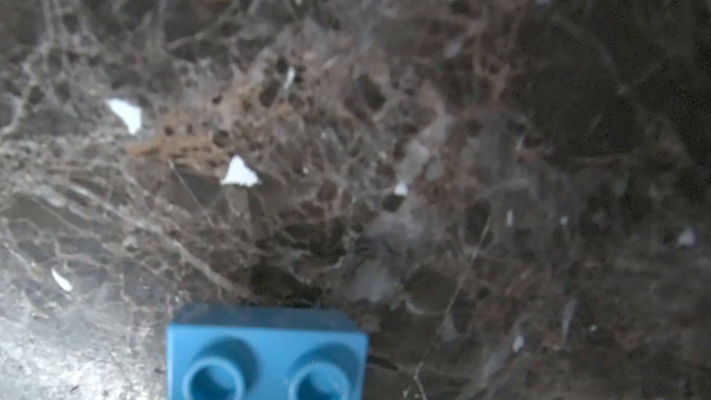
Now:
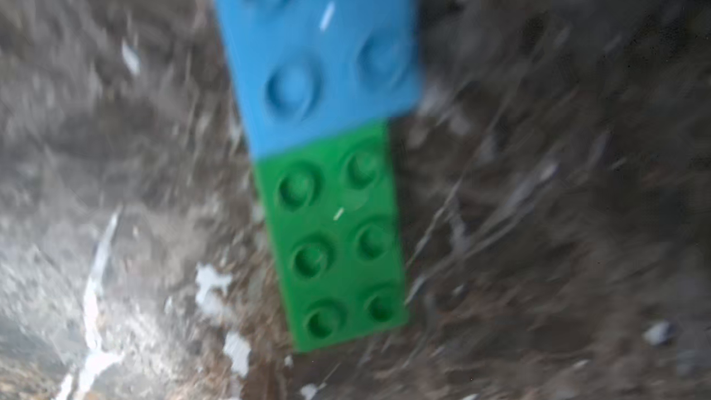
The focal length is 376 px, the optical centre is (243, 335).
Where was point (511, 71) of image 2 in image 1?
[461, 254]
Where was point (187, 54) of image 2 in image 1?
[119, 271]
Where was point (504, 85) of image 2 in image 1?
[456, 267]
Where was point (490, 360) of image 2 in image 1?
out of view
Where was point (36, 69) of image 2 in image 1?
out of view
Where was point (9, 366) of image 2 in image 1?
out of view
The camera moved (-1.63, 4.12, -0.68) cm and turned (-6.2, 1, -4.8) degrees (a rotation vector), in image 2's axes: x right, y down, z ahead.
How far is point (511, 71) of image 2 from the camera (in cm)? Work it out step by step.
Match in image 1: (461, 254)
Lens distortion: small, but non-square pixels can throw off triangulation
Depth by eye: about 10.0 cm
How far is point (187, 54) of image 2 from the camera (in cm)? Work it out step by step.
Match in image 1: (119, 271)
Lens distortion: small, but non-square pixels can throw off triangulation
Depth by eye: about 9.9 cm
